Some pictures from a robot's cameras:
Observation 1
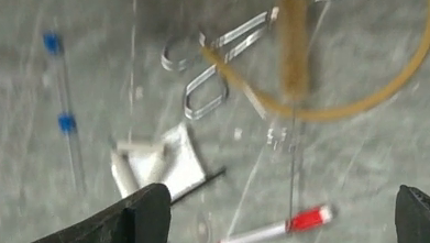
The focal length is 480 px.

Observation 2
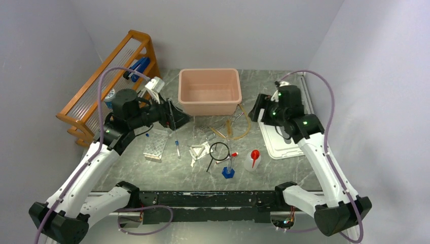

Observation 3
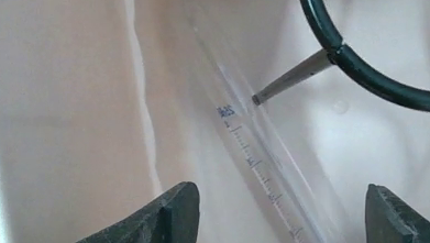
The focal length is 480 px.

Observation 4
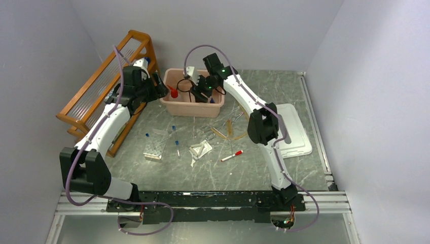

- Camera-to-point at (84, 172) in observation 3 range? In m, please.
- 0.164 metres.
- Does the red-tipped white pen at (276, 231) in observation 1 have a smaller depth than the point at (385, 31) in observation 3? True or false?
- False.
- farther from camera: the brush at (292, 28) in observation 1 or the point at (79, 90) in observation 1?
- The point at (79, 90) in observation 1.
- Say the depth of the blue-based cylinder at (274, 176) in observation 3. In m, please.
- 0.247 metres.
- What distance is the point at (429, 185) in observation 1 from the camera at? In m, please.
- 0.336 metres.
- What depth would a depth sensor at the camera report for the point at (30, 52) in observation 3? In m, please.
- 0.138 metres.
